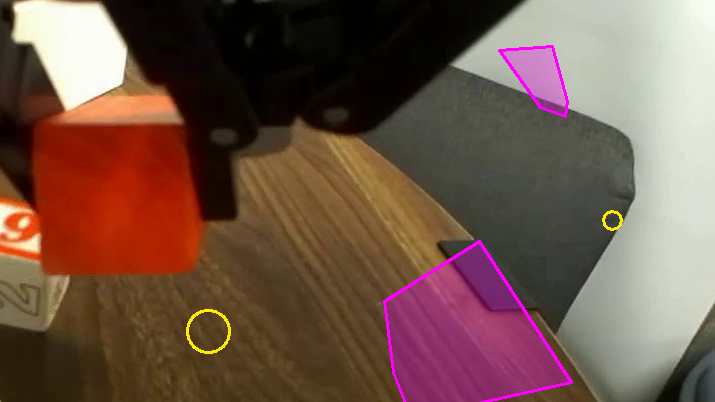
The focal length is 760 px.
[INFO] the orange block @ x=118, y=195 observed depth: 14.6 cm
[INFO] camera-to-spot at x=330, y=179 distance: 40.7 cm
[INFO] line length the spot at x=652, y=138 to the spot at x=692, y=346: 45.5 cm
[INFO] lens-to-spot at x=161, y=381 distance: 24.8 cm
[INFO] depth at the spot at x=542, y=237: 139.1 cm
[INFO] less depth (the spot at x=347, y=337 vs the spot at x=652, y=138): the spot at x=347, y=337
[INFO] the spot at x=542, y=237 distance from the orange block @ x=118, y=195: 130.1 cm
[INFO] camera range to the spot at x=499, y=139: 141.4 cm
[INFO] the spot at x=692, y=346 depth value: 163.5 cm
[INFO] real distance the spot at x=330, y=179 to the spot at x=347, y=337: 12.7 cm
